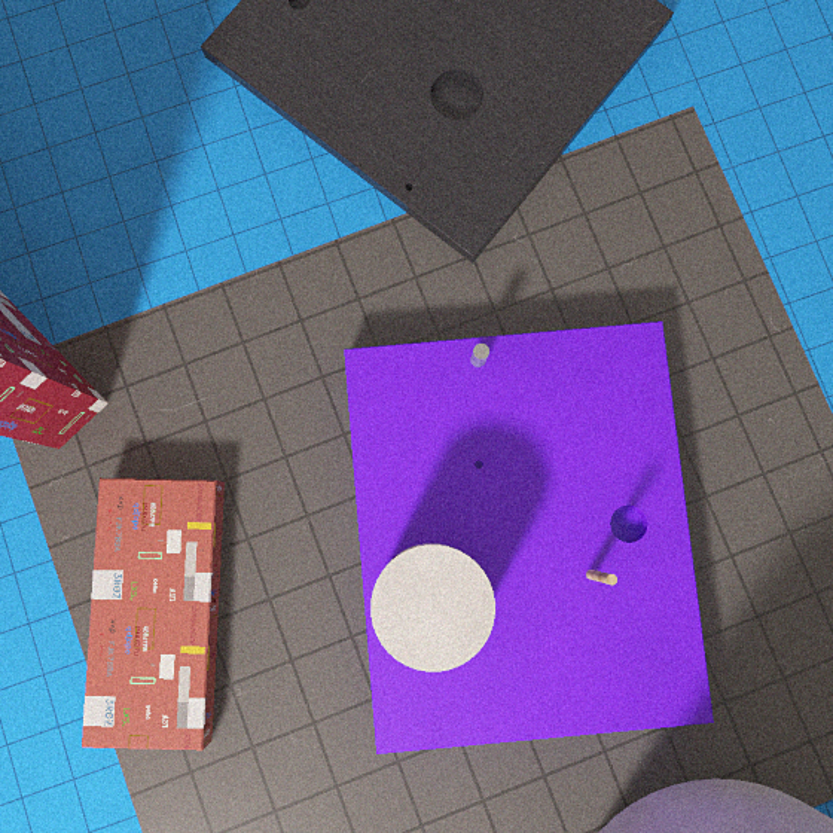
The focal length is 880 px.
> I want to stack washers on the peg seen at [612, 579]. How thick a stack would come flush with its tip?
47 mm
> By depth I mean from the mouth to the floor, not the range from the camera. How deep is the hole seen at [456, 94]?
8 mm
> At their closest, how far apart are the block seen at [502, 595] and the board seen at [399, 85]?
44 mm
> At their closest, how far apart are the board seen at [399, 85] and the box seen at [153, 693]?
171 mm
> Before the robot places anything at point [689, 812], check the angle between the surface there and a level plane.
87 deg
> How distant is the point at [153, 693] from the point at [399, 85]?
333 mm
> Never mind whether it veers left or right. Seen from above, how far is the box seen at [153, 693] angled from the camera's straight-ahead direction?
2 deg
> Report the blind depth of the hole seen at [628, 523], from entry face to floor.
10 mm
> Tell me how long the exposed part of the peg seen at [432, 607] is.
54 mm
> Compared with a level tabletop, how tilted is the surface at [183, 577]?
0 deg
